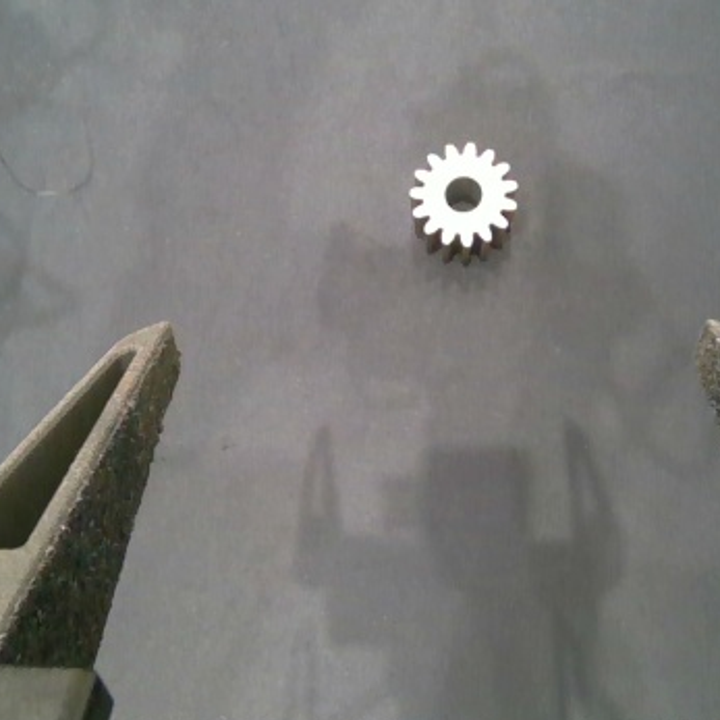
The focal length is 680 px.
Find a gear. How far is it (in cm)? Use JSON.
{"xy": [463, 208], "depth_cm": 28.2}
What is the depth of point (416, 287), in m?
0.29
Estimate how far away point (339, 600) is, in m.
0.28
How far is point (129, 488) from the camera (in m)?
0.10
